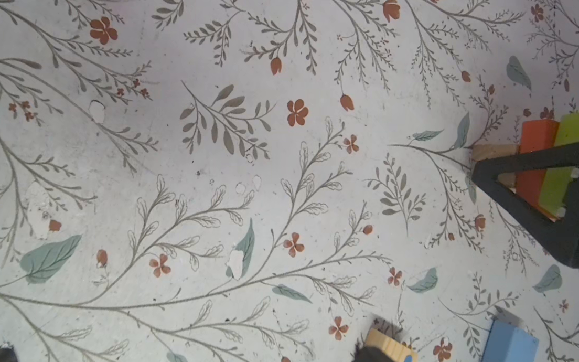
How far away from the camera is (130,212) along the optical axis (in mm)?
184

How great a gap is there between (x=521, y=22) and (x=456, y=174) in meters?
0.14

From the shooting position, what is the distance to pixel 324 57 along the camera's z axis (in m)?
0.25

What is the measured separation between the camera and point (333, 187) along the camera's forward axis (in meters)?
0.26

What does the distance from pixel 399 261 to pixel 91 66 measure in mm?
240

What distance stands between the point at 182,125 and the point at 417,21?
0.20 meters

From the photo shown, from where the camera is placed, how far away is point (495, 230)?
0.33 meters

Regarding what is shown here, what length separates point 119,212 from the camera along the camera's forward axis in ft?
0.59

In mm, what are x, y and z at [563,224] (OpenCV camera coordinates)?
(143, 21, 245)

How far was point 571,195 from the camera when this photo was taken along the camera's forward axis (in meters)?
0.24

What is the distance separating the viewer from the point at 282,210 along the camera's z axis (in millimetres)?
235

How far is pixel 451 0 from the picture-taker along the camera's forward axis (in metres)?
0.31

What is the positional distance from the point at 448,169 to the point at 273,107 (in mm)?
150

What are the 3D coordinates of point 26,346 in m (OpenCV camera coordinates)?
(-0.134, 0.081, 0.157)

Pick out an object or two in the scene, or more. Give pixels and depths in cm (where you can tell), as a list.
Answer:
- tan block (491, 152): 30.6 cm
- tower (534, 171)

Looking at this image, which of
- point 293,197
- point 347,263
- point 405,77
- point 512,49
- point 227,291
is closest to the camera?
point 227,291

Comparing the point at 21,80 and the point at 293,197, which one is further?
the point at 293,197

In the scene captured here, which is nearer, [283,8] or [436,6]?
[283,8]
